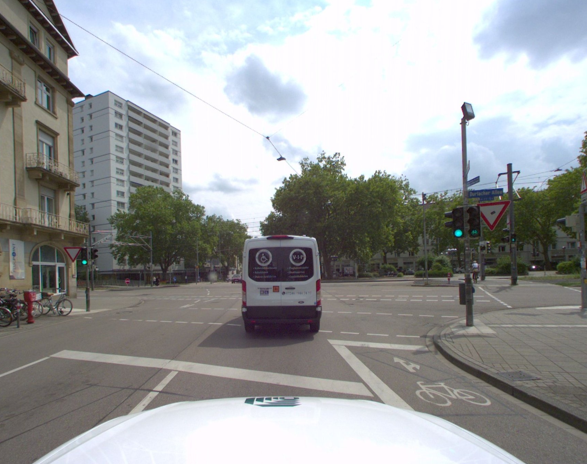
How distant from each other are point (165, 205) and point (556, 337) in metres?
67.9

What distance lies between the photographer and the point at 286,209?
5865 cm

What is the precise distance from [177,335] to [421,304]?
10.2 metres

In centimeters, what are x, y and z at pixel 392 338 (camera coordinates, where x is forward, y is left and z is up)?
(762, -224, -244)

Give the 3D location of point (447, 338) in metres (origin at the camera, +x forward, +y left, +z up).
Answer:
(7.16, -3.25, -2.26)

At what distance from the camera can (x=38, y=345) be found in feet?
24.7

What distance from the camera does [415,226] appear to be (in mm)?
79599

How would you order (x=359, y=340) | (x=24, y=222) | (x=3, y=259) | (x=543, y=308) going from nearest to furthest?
(x=359, y=340) < (x=543, y=308) < (x=3, y=259) < (x=24, y=222)

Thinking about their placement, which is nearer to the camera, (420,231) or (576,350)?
(576,350)

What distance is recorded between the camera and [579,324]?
8.57 meters

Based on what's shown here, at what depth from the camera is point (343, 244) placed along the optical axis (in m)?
56.6

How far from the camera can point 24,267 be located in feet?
60.1

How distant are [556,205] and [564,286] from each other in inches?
2398

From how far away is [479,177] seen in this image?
29.6ft

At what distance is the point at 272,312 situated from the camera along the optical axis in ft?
25.3

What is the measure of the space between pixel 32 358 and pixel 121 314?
781 centimetres

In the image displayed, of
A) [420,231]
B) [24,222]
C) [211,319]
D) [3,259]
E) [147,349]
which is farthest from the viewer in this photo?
[420,231]

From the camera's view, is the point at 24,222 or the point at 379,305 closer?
the point at 379,305

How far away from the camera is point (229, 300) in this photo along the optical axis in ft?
61.0

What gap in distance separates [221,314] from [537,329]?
9.36 metres

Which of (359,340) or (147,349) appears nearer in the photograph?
(147,349)

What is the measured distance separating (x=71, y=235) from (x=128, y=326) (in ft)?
53.5

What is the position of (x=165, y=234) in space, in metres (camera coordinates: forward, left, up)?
(65.37, 26.03, -0.58)
